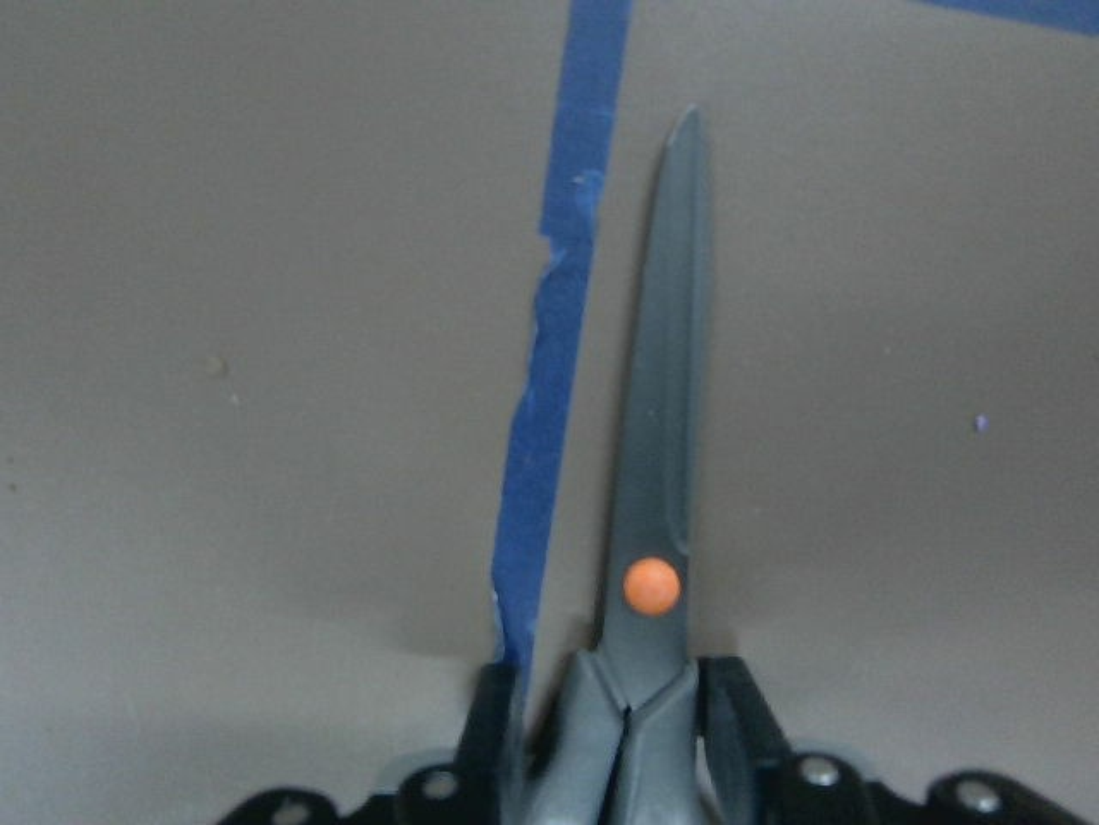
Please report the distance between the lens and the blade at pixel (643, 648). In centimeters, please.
The blade at pixel (643, 648) sits about 14.5 cm away.
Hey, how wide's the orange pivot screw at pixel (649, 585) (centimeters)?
1.0 cm wide.
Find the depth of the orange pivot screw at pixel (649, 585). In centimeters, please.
About 14.4 cm.
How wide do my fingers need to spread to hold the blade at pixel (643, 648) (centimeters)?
Best guess: 1.3 cm.
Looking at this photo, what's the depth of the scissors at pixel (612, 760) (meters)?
Roughly 0.145 m from the viewpoint.
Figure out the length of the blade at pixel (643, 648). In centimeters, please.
It's about 10.2 cm long.
